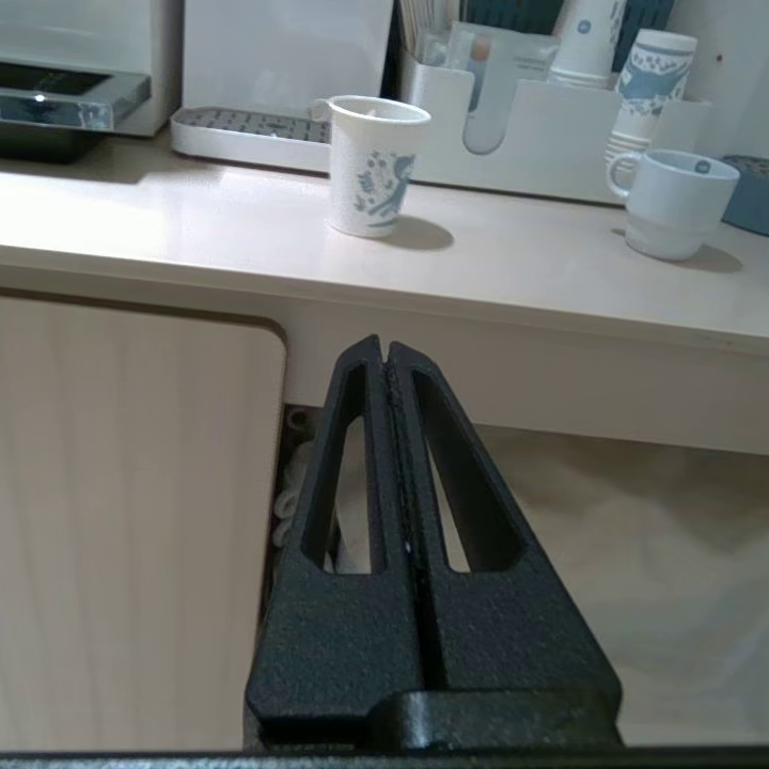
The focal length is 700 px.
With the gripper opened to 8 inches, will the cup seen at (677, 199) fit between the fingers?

yes

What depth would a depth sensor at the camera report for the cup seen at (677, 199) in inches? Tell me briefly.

Estimated at 21.6 inches.

